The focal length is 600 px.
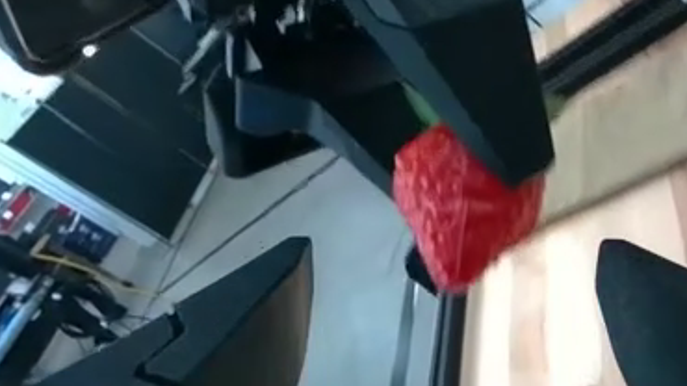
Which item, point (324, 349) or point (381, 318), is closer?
point (381, 318)

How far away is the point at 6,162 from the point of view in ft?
16.976

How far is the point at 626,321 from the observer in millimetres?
92

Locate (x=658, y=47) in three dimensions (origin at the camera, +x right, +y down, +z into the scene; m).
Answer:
(0.310, -0.143, 0.556)

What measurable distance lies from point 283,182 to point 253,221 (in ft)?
1.163

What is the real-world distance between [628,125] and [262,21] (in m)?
0.446

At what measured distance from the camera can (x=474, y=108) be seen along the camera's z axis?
111 mm

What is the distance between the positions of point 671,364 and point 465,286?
4.3 cm

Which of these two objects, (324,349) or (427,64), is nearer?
(427,64)

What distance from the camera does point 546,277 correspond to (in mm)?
509

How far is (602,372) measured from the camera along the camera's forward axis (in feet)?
1.347

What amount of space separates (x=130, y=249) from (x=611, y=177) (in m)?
5.455

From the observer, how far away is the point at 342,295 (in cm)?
279.4

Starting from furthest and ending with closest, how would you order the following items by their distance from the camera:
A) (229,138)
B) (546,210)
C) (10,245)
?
(10,245) > (546,210) > (229,138)

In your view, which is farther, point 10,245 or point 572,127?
point 10,245

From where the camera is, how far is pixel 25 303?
2.969m

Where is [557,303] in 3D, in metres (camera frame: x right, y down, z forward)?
(0.175, 0.090, 0.480)

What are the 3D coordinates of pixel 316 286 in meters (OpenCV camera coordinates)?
(-0.126, 0.465, 3.066)

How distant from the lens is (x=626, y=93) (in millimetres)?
543

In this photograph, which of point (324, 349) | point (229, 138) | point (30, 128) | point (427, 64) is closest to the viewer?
point (427, 64)

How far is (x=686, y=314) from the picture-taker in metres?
0.075

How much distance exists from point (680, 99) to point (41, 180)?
5567 millimetres

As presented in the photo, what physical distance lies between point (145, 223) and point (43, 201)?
2.725ft
